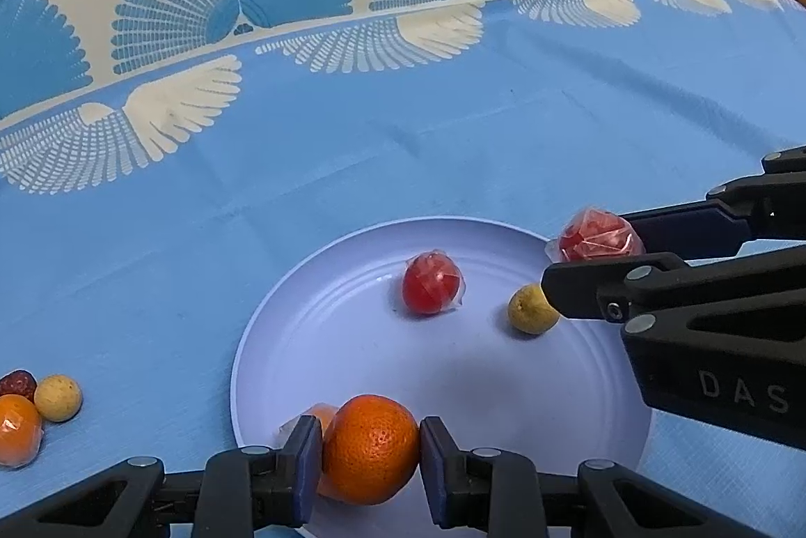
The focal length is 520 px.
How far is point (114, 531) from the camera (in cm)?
6.7
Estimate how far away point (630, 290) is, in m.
0.120
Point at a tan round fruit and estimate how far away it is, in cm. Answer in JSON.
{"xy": [58, 396], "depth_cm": 24.2}
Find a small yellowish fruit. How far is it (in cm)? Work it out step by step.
Location: (532, 309)
Edge pixels: (515, 292), (544, 333)
Apparent span = √((544 - 515)² + (333 - 292)²) = 50 px
Physical span ≈ 2.6 cm
Distance = focal length × physical span / apparent span = 520 × 2.6 / 50 = 27.0 cm
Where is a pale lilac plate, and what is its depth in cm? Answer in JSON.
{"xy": [528, 395], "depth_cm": 24.8}
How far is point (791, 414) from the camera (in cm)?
6.5
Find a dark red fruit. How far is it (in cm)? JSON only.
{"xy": [14, 385], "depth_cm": 24.8}
